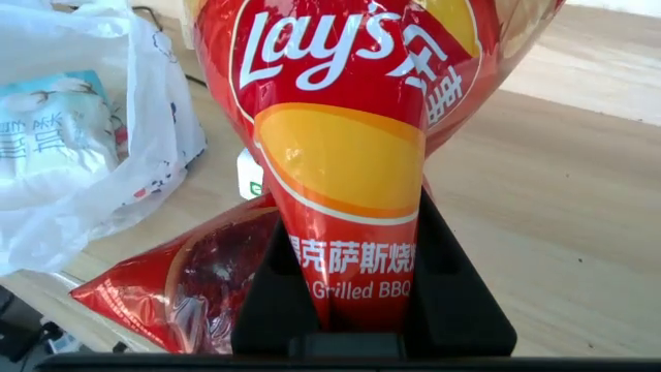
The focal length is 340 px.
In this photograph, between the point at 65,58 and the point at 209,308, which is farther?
the point at 65,58

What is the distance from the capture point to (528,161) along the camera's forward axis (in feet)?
1.354

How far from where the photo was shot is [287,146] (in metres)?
0.066

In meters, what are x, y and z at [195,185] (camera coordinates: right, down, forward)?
(-0.147, 0.000, 0.370)

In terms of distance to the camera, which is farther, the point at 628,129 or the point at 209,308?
the point at 628,129

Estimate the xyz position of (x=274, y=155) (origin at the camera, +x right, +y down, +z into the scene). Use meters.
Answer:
(-0.011, -0.006, 0.067)

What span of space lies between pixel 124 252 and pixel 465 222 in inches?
12.95

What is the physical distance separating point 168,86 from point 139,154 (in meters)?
0.104

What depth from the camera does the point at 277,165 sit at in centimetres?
6.7

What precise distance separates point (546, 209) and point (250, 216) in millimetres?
365

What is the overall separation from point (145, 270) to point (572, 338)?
314 mm

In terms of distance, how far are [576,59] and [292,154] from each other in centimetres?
55.7

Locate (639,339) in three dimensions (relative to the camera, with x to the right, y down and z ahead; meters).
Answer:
(0.246, 0.122, 0.267)

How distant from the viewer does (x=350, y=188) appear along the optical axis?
0.064 metres

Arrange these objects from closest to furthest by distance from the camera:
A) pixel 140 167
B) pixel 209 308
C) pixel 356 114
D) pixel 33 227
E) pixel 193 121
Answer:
pixel 356 114 → pixel 209 308 → pixel 33 227 → pixel 140 167 → pixel 193 121

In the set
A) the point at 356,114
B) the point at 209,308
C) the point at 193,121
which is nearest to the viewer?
the point at 356,114

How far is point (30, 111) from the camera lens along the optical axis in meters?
0.334

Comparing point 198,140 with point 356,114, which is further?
point 198,140

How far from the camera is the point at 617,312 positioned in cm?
28.1

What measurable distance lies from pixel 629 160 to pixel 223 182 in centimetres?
50.1

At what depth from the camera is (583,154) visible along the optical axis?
427 mm

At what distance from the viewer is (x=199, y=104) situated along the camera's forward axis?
48.2cm

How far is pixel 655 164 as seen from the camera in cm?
42.1
